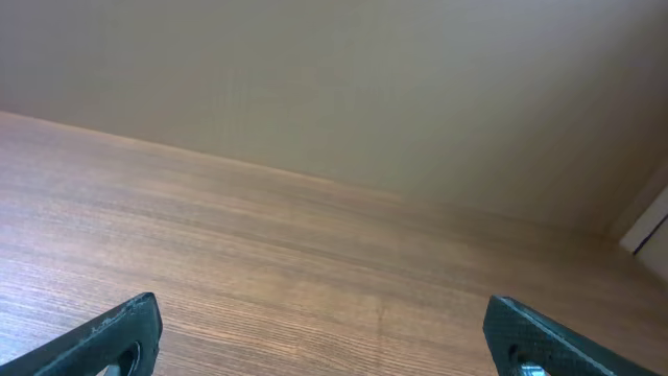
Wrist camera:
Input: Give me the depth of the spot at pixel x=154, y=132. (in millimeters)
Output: 622 mm.
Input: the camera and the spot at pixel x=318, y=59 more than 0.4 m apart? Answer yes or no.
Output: Yes.
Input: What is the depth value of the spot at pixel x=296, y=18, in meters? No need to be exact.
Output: 0.51 m.
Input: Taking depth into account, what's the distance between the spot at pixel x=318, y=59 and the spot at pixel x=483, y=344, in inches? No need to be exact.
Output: 18 in.
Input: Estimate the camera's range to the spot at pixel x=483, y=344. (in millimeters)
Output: 343 mm.
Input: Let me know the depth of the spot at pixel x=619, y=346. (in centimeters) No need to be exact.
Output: 38 cm.
